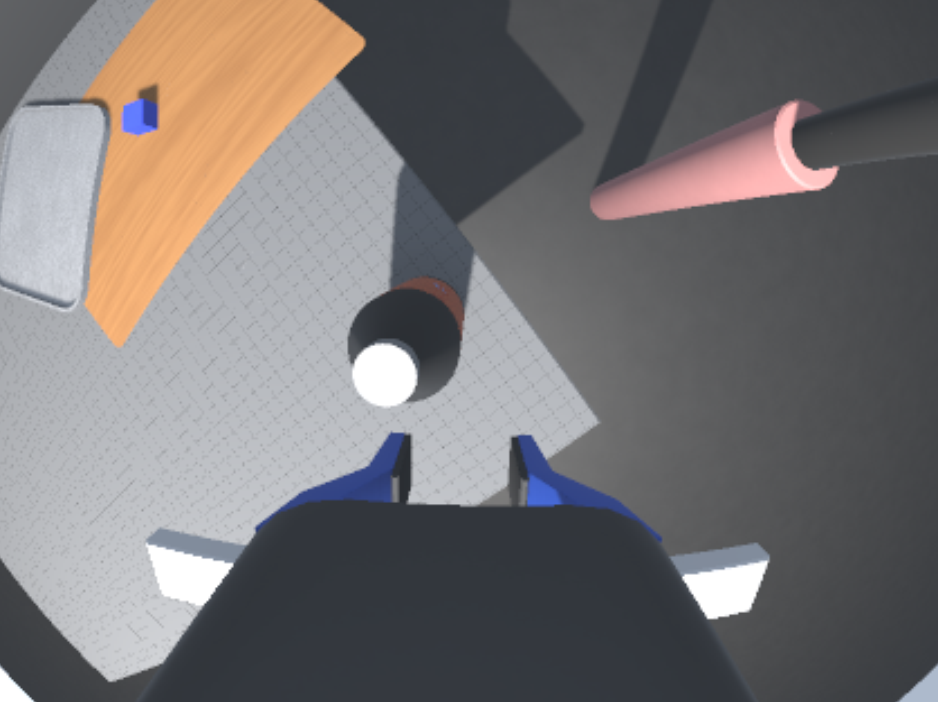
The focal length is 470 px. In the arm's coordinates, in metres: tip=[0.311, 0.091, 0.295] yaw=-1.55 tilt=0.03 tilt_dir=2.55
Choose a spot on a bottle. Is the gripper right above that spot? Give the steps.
Bottle: pixel (414, 326)
Where the gripper would land: (469, 315)
Error right in the picture ≈ -0.028 m
Error up in the picture ≈ 0.018 m (measured in the arm's xy plane; from this camera angle, the point appears below the landing spot)
Picture right, in the arm's axes = (cos(yaw), sin(yaw)) = (cos(-1.55), sin(-1.55)) = (0.021, -1.000)
Picture up, in the arm's axes = (-sin(yaw), cos(yaw)) = (1.000, 0.021)
Move = error right × picture right + error up × picture up = -0.028 × (0.021, -1.000) + 0.018 × (1.000, 0.021) = (0.017, 0.028) m
Target = tip + move = (0.311, 0.091) + (0.017, 0.028) = (0.328, 0.119) m
Length of the move = √(0.017² + 0.028²) = 0.033 m
Lined up (within 0.02 m)? 0.033 ≥ 0.02, so no
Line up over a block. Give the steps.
Block: pixel (140, 117)
Where the gripper would land: (469, 315)
Error right in the picture ≈ -0.317 m
Error up in the picture ≈ 0.193 m
Picture right, in the arm's axes = (cos(yaw), sin(yaw)) = (cos(-1.55), sin(-1.55)) = (0.021, -1.000)
Picture up, in the arm's axes = (-sin(yaw), cos(yaw)) = (1.000, 0.021)
Move = error right × picture right + error up × picture up = -0.317 × (0.021, -1.000) + 0.193 × (1.000, 0.021) = (0.186, 0.321) m
Target = tip + move = (0.311, 0.091) + (0.186, 0.321) = (0.497, 0.412) m
Length of the move = √(0.186² + 0.321²) = 0.371 m
Already lined up (within 0.02 m)? 0.371 ≥ 0.02, so no
